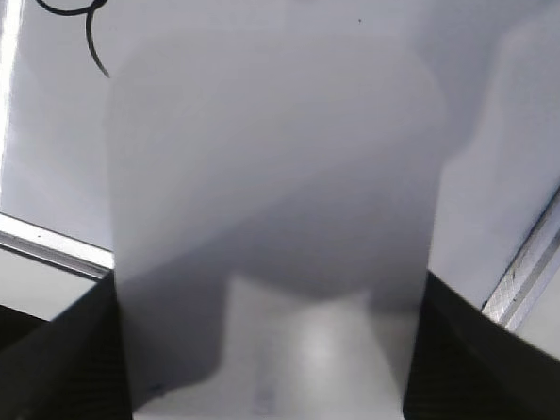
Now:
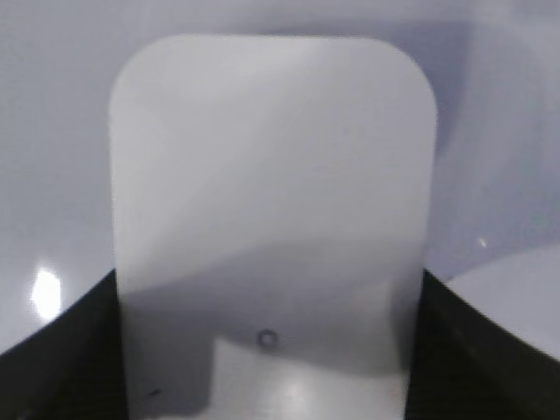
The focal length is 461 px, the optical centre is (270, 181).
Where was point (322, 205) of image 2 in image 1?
out of view
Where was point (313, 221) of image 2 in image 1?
out of view
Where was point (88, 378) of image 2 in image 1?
on the gripper
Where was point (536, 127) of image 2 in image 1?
out of view
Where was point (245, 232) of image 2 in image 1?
out of view
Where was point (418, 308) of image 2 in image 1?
on the gripper
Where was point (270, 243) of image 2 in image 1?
out of view
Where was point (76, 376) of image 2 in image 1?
on the gripper
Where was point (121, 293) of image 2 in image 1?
on the gripper
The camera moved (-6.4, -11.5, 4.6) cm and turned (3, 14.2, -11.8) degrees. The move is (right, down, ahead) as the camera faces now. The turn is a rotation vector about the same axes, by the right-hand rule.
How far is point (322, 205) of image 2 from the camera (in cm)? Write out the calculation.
In image 1: out of view, so can't triangulate
Depth by eye ≈ 8.8 cm
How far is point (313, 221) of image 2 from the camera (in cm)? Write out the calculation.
In image 1: out of view, so can't triangulate
Depth by eye ≈ 8.9 cm
